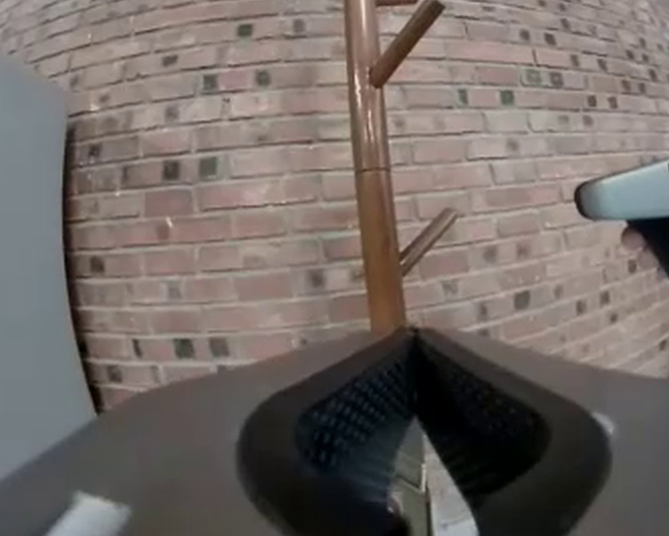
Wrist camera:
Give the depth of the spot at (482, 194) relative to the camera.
Around 57 centimetres.
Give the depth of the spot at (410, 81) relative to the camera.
Around 53 centimetres.
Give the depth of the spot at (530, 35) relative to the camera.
Around 49 centimetres.
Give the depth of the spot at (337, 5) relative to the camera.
Around 51 centimetres.
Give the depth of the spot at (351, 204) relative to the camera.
Around 58 centimetres.
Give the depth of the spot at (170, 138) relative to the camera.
Around 57 centimetres.
